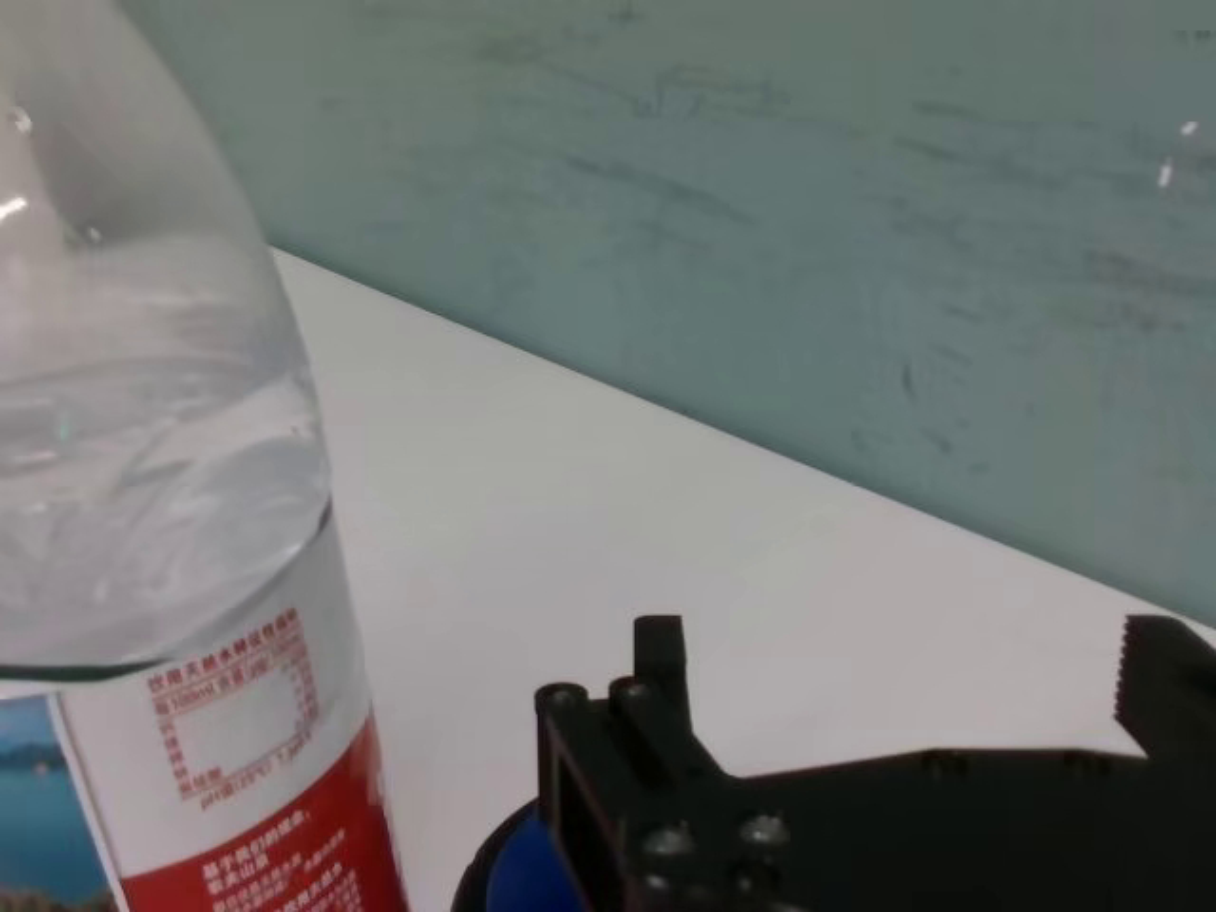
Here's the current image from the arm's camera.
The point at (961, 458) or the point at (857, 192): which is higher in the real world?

point at (857, 192)

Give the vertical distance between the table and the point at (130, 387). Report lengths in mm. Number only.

156

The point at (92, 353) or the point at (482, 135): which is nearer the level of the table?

point at (482, 135)

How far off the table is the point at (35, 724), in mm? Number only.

119

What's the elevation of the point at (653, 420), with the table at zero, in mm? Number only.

0

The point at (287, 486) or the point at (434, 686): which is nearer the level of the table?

point at (434, 686)

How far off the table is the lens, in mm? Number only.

206

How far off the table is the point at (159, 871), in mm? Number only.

93

